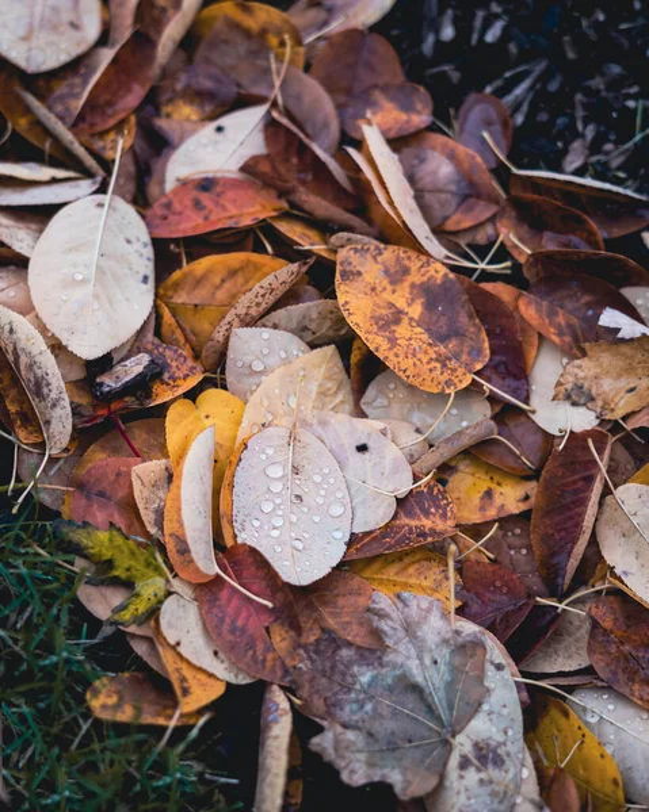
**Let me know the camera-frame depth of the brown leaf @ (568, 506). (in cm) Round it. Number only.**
42

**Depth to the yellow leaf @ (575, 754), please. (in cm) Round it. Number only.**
39

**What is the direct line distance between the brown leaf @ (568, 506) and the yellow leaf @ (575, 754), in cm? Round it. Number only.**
9

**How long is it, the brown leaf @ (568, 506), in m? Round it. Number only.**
0.06

